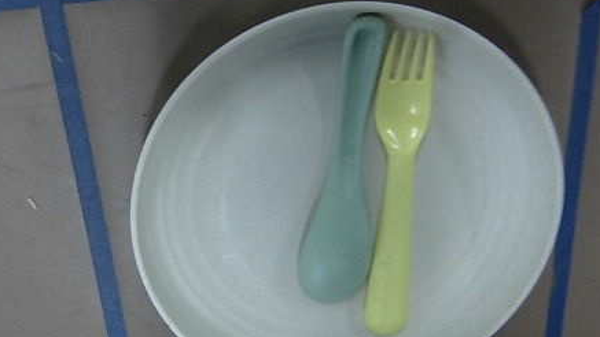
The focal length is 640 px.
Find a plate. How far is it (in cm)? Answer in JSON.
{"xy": [236, 148], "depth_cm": 30.6}
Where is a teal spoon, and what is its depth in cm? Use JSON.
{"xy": [337, 241], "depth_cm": 31.6}
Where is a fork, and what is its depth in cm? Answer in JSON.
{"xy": [404, 93], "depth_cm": 28.2}
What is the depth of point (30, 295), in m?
0.33
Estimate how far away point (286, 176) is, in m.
0.31
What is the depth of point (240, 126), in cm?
30.2
